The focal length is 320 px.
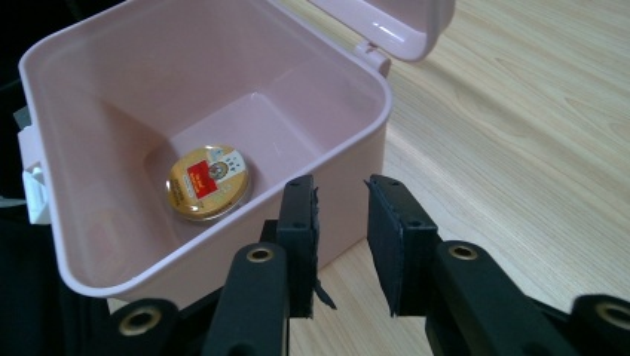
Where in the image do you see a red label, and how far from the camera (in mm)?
(208,181), 257 mm

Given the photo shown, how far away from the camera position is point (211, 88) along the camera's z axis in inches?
12.26

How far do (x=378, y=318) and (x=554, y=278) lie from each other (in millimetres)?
118

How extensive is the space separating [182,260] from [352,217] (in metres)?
0.115

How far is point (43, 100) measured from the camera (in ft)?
0.657

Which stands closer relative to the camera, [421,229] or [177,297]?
[421,229]

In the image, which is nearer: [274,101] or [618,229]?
[618,229]

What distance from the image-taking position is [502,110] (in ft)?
0.937

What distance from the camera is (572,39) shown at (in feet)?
1.048

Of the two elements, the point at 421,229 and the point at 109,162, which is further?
the point at 109,162

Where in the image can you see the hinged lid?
[394, 22]

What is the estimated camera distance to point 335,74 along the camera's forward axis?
0.657 ft

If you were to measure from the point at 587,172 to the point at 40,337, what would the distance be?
435 millimetres

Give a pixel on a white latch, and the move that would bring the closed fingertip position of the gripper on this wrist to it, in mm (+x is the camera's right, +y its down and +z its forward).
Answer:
(34, 193), offset (-160, 0, 61)

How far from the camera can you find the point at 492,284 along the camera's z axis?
0.060 metres

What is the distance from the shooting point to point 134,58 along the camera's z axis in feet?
0.836

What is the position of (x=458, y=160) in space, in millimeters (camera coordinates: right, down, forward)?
(119, -15, 265)

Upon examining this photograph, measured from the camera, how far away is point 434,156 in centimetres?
27.1

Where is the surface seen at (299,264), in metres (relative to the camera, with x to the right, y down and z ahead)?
(-0.003, 0.020, 0.076)

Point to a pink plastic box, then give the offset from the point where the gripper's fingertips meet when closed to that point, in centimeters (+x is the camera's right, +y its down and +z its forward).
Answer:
[372, 82], offset (2.2, -5.9, 5.6)

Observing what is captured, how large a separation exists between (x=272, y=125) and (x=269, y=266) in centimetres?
25.4
